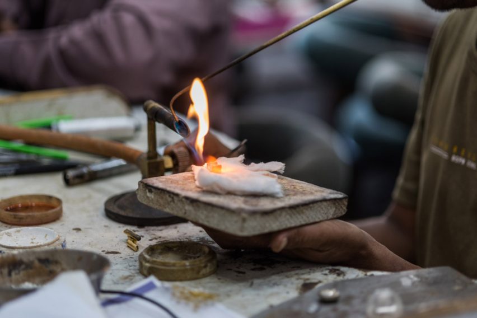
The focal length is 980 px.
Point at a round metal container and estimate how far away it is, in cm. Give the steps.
Pixel: (178, 261)
Edge pixels: (139, 261), (216, 260)
Size in the image = √((216 − 139)² + (261 − 260)²) = 77 px
Real size ≈ 7.6 cm
Distance = focal length × real size ÷ size in the image = 980 × 7.6 ÷ 77 = 96.7 cm
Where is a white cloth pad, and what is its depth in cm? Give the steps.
Pixel: (240, 178)
Edge pixels: (194, 176), (277, 179)
Size in the image = √((277 − 194)² + (179 − 176)²) = 83 px
Real size ≈ 7.9 cm
Distance = focal length × real size ÷ size in the image = 980 × 7.9 ÷ 83 = 93.3 cm
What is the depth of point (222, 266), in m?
0.974
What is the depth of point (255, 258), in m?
0.993
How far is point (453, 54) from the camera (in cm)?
127.3
